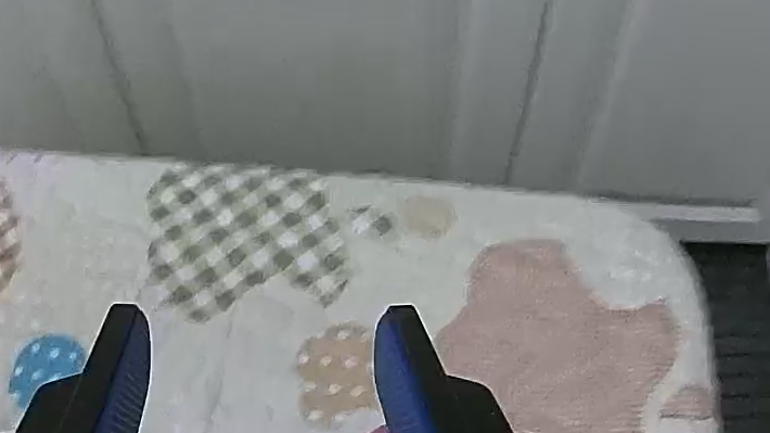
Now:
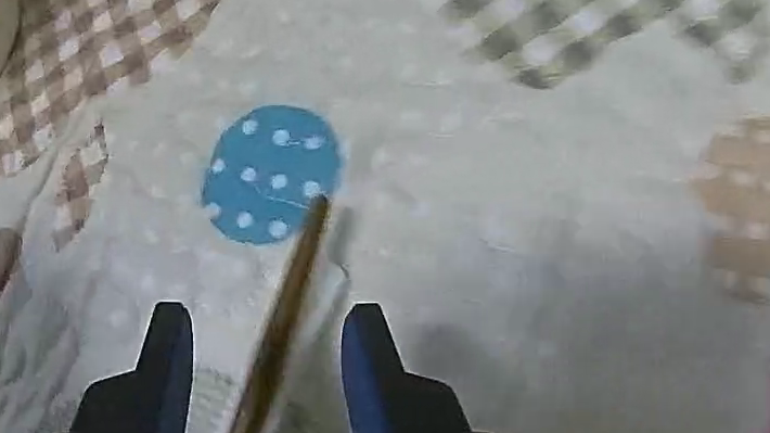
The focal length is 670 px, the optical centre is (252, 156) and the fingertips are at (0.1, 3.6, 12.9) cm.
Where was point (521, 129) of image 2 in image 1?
[189, 347]
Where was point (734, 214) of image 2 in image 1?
[321, 381]
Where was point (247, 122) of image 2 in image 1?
[34, 344]
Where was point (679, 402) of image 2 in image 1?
out of view
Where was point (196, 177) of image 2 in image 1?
[5, 377]
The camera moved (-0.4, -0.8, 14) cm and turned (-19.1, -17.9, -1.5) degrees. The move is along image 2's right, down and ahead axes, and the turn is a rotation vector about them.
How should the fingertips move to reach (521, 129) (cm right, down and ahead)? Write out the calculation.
In image 1: (189, 347)
Lens distortion: too large to triangulate
Estimated depth ≈ 16.7 cm
Right of the camera ≈ 7.1 cm
Down from the camera ≈ -0.7 cm
From the fingertips = (right, down, depth) - fingertips = (7.1, -0.7, 16.7) - (0.1, 3.6, 12.9) = (7.0, -4.3, 3.8) cm
Between the fingers? no
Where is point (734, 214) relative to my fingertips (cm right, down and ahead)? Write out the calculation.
In image 1: (321, 381)
Lens distortion: too large to triangulate
Estimated depth ≈ 13.5 cm
Right of the camera ≈ 12.0 cm
Down from the camera ≈ 1.4 cm
From the fingertips = (right, down, depth) - fingertips = (12.0, 1.4, 13.5) - (0.1, 3.6, 12.9) = (11.9, -2.2, 0.6) cm
Between the fingers? no
